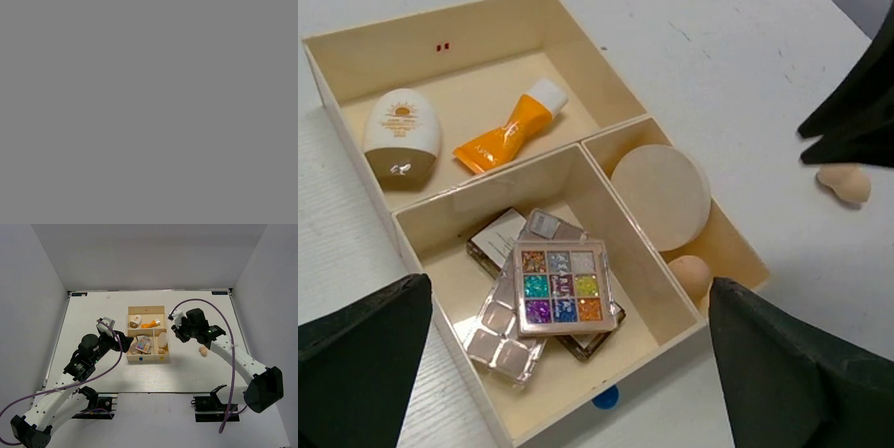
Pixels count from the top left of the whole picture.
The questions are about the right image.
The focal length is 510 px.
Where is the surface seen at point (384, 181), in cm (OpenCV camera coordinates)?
(-17.2, -3.5, 40.6)

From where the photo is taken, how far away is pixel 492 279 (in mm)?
391

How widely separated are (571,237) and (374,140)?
0.176m

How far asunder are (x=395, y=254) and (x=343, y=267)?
0.038 m

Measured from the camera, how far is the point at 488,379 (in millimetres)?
356

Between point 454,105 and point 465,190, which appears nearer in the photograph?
point 465,190

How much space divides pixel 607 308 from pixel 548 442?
0.335ft

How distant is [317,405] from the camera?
0.087 meters

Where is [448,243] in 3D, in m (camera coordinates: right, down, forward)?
(-0.116, 0.015, 0.393)

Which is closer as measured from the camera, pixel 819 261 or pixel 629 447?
pixel 629 447

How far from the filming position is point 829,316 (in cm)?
45.8

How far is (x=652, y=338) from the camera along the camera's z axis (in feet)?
1.316

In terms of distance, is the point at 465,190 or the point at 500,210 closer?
the point at 465,190

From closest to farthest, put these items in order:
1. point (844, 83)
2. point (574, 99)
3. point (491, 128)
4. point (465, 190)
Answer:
point (844, 83) < point (465, 190) < point (491, 128) < point (574, 99)

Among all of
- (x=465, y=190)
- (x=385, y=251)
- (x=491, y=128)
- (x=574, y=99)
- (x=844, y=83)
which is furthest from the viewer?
(x=574, y=99)

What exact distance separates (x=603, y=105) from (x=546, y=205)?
11.3cm

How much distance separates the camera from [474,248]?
38.6 centimetres

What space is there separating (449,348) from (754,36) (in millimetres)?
525

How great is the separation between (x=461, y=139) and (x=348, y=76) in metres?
0.105

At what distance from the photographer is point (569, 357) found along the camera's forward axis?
377 mm

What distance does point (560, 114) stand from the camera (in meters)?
0.488

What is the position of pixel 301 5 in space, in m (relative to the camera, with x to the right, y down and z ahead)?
(-0.286, -0.212, 0.480)

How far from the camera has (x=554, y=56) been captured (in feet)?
1.667
